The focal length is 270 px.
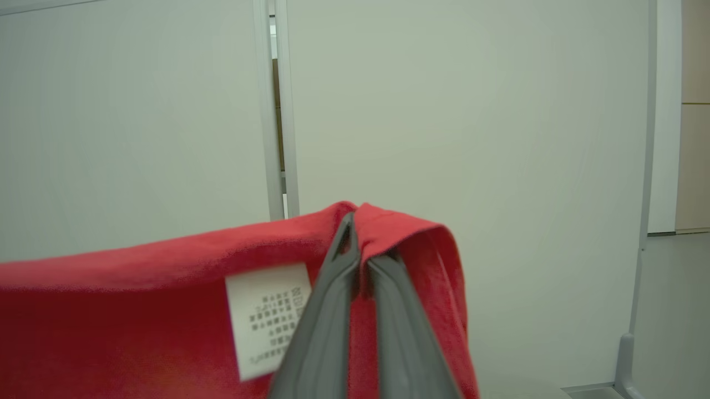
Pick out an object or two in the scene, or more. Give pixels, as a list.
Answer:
- red hem (138, 310)
- white care label (268, 316)

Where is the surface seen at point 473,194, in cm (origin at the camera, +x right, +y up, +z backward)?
(31.9, 0.5, -73.0)

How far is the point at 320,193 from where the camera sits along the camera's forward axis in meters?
0.739

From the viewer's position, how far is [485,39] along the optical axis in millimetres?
681

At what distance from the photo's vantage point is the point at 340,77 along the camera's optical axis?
0.703m

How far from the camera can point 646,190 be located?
2.345 ft

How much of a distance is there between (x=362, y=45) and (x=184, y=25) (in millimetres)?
468

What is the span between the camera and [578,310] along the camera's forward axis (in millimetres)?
759

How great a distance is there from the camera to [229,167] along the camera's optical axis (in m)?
0.736

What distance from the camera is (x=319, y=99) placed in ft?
2.334

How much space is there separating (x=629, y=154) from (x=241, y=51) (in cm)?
106.7

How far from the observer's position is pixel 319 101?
0.712 m

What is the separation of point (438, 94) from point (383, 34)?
0.207 meters

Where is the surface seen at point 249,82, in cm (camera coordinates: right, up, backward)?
(-27.5, 30.0, -70.9)

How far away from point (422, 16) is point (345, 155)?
1.302 feet
